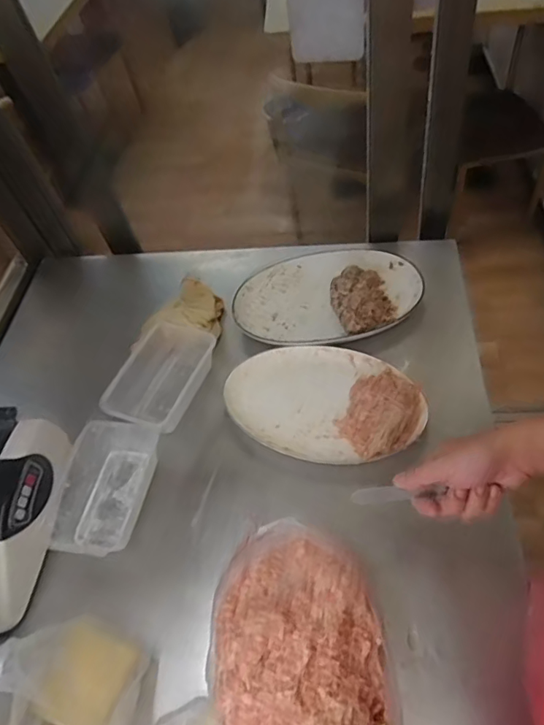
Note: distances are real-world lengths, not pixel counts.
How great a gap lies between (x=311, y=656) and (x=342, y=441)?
27.1 centimetres

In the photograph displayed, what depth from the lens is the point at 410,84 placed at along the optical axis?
112.8 cm

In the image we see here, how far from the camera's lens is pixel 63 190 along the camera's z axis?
94.6cm

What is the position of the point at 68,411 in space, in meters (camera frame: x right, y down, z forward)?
(-0.360, 0.085, 0.971)

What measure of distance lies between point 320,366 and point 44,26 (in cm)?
225.6

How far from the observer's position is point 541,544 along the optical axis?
4.263ft

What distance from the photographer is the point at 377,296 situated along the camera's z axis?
31.61 inches

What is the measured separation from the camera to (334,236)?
2229 mm

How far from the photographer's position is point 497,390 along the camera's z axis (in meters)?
1.632

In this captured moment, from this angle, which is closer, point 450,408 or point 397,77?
point 450,408

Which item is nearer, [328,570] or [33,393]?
[328,570]

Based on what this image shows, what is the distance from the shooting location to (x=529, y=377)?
1620 millimetres

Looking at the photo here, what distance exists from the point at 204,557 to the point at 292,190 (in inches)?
68.23

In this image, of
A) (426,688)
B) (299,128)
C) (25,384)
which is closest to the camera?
(426,688)

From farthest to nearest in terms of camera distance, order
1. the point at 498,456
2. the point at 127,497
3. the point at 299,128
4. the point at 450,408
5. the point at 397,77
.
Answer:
the point at 299,128
the point at 397,77
the point at 450,408
the point at 127,497
the point at 498,456

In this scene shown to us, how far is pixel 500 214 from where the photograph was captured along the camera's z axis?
6.338 ft

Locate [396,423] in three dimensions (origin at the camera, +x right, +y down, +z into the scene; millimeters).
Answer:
(167, 80, 665)

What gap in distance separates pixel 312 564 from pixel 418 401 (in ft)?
0.857

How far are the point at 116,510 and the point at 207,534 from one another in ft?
0.422

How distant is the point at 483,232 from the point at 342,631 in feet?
5.962

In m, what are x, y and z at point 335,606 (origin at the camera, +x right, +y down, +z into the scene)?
(0.068, 0.248, 0.533)

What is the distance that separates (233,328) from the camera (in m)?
0.862

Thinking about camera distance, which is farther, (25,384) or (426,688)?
(25,384)
